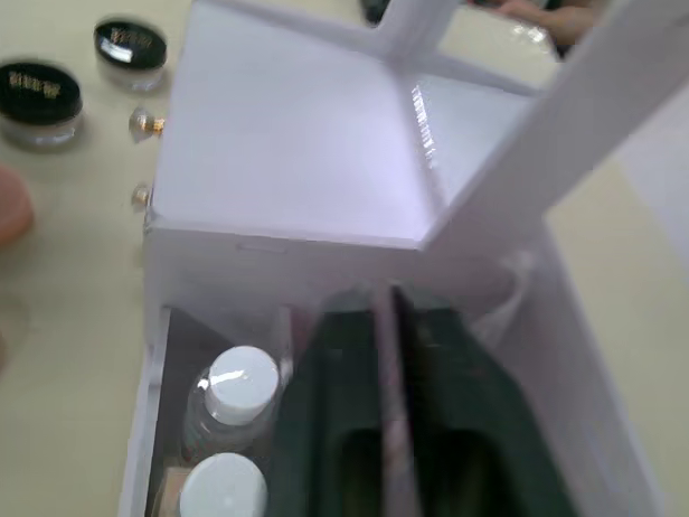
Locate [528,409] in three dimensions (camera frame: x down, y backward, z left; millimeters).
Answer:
(22, -63, -26)

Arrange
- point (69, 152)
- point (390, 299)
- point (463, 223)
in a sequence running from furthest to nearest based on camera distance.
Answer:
1. point (69, 152)
2. point (463, 223)
3. point (390, 299)

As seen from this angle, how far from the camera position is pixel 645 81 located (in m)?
0.12

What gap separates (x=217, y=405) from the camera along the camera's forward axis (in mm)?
139

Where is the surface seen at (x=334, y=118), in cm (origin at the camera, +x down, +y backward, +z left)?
(-7.2, -22.5, 0.5)

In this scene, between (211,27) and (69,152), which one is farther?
(69,152)

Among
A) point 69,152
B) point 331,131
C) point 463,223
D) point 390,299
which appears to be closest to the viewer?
point 390,299

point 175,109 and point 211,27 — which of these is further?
point 211,27

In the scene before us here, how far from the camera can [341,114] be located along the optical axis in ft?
0.75

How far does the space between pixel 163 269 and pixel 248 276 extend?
0.03m

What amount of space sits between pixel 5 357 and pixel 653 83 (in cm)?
29.0

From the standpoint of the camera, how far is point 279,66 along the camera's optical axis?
232 millimetres

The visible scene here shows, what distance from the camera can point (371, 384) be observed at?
63mm

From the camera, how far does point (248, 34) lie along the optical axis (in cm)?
23.8

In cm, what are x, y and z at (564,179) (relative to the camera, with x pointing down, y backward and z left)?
(-2.7, -14.7, -7.4)

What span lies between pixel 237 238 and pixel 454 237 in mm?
83

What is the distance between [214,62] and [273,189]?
0.08 m

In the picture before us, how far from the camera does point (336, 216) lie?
0.19 metres

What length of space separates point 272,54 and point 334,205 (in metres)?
0.10

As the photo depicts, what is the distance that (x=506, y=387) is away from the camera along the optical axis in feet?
0.21

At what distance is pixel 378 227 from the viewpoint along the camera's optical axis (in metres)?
0.19

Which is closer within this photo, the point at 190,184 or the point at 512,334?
the point at 190,184

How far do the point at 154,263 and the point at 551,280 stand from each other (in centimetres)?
17.6
